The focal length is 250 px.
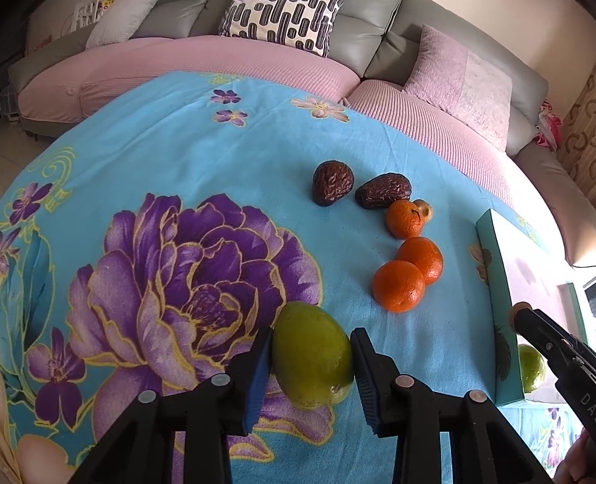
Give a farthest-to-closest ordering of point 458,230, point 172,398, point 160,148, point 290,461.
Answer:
point 458,230 → point 160,148 → point 290,461 → point 172,398

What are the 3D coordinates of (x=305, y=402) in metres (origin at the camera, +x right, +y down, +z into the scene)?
(0.003, 0.068, 0.091)

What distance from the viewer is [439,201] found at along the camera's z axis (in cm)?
27.0

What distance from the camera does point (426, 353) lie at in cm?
14.6

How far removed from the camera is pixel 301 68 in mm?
482

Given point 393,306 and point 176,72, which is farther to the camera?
point 176,72

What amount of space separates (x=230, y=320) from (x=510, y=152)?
116.0 cm

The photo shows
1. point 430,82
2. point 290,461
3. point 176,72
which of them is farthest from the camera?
point 430,82

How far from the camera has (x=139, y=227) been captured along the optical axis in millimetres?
147

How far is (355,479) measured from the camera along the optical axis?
8.7 centimetres

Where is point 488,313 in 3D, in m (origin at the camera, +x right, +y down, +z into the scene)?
(0.185, 0.065, 0.184)

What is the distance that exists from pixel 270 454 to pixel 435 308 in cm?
15.6

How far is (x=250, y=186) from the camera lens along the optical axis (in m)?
0.199

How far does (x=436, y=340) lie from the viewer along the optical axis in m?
0.154

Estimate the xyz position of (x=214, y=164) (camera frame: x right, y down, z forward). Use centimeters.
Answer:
(-7.3, -6.9, 20.5)

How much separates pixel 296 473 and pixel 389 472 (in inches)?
2.21

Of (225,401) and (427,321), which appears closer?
(225,401)

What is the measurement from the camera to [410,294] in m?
0.145

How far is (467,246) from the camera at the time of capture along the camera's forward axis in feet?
0.772

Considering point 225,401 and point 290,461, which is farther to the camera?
point 290,461

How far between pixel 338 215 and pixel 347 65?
0.851 m

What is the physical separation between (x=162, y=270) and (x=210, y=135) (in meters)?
0.155
